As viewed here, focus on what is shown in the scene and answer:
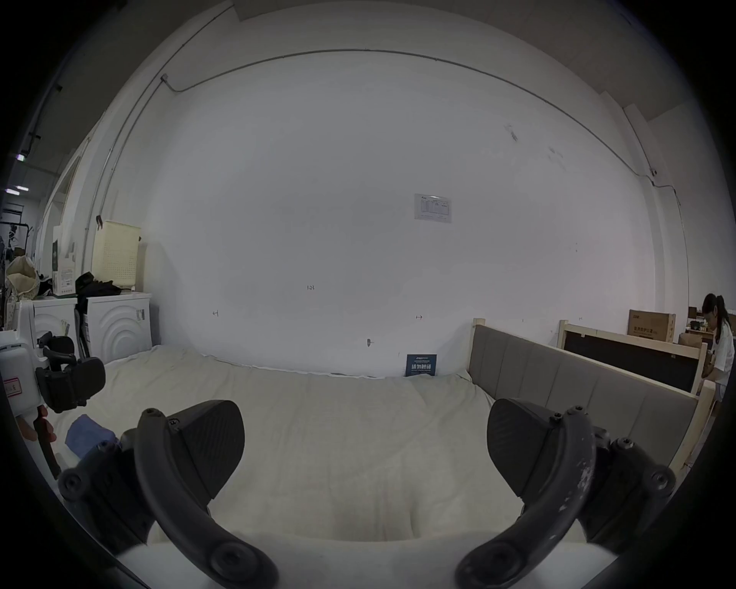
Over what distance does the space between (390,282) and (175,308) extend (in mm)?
1493

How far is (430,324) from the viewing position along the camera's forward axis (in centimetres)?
118.2

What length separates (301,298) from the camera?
1.159 m

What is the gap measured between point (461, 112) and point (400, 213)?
1.049 meters

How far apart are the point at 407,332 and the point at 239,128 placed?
72.34 inches

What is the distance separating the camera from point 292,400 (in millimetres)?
768

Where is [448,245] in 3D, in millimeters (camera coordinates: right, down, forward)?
(459, -287, 1175)

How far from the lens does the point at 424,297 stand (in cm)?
117.9

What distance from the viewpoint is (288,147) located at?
3.677ft

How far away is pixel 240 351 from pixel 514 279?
1765mm

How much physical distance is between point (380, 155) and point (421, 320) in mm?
1010

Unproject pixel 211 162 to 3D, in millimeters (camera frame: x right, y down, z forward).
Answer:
(-1133, -955, 1106)

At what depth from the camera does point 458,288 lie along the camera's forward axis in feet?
3.877

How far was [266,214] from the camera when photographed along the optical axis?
1137mm

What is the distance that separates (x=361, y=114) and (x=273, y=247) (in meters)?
1.054

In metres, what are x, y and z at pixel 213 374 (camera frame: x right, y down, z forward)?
(-0.744, 0.382, 0.830)

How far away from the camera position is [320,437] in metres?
0.559

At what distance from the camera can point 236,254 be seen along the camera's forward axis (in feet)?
3.747
